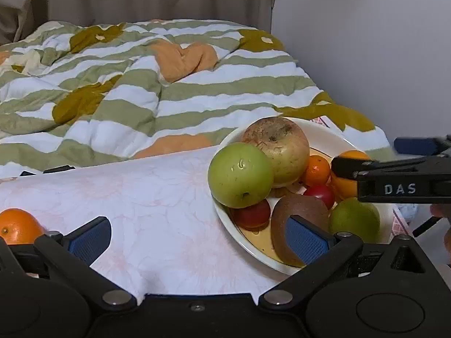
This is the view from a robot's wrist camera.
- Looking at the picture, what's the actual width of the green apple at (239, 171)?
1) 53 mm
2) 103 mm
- 1)
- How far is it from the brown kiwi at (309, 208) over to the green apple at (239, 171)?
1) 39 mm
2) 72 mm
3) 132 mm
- 2)
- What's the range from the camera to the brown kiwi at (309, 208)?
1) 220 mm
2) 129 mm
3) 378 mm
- 1)
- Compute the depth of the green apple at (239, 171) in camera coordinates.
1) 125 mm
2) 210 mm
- 2)
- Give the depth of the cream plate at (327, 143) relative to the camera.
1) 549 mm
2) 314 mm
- 2)
